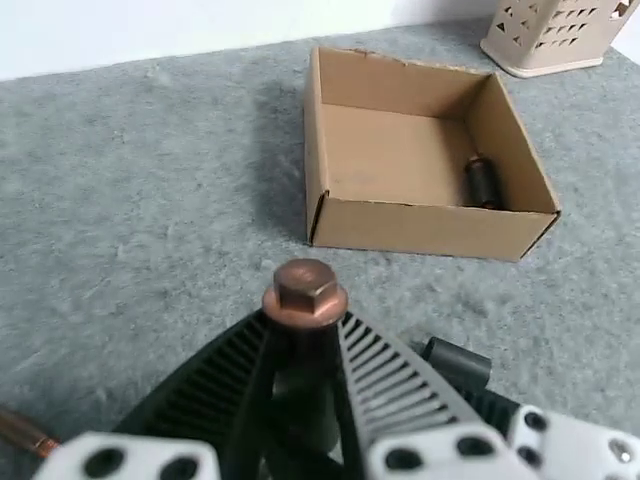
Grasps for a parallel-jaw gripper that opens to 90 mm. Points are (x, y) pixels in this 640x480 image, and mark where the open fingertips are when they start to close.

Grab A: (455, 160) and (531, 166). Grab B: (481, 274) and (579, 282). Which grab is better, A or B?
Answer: A

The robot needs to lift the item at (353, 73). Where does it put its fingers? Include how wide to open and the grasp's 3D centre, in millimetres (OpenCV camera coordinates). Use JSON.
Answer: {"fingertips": [[292, 131], [330, 133]], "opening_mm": 28, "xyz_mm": [-7, -78, 327]}

